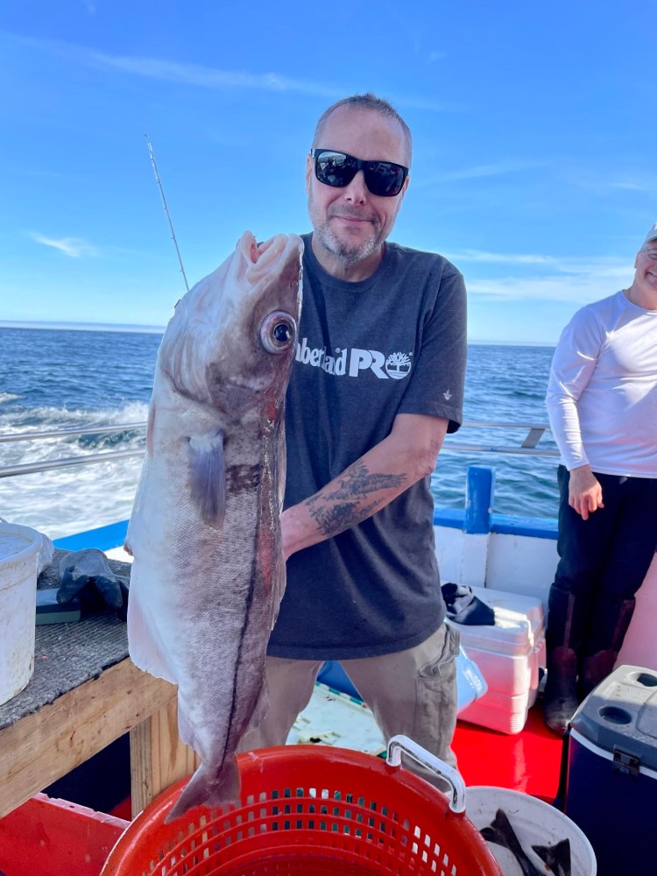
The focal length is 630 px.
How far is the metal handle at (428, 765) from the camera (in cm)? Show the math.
Edge pixels: (388, 742), (465, 799)
Real span ≈ 24.9 cm
Span in pixels = sqrt((465 - 388)^2 + (799 - 742)^2) = 96 px
Distance = focal length * real span / span in pixels = 630 * 24.9 / 96 = 163.4 cm
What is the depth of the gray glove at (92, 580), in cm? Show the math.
Edge pixels: (56, 591), (128, 591)
Real span ≈ 21.0 cm
Span in pixels = 128 - 56 = 72 px
Distance = focal length * real span / span in pixels = 630 * 21.0 / 72 = 183.8 cm
